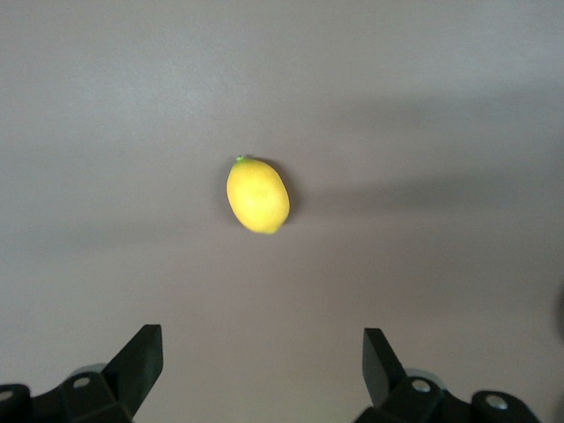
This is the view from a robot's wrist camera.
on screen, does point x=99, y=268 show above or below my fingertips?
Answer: Point x=99, y=268 appears above the fingertips in the frame.
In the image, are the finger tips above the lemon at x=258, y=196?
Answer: No.
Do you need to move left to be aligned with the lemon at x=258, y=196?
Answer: yes
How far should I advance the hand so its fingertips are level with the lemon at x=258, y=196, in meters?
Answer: 0.186 meters along the approach axis.
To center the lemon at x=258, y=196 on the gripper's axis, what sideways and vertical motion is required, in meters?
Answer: The gripper should go 0.016 meters to the left and 0.065 meters up.
